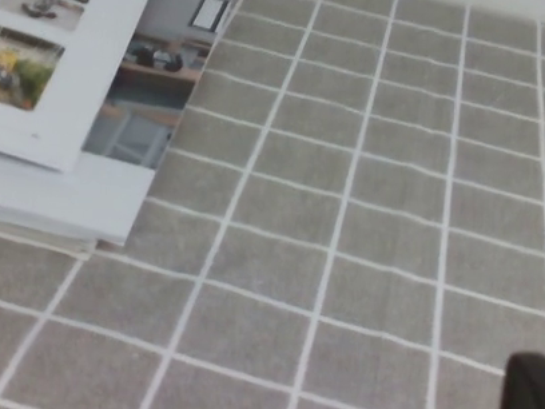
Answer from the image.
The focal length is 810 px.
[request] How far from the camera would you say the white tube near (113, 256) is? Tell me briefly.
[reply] There isn't a white tube in this view.
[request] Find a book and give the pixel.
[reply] (116, 197)
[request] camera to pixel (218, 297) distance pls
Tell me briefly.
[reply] Pixel (218, 297) appears at a camera distance of 32.8 cm.
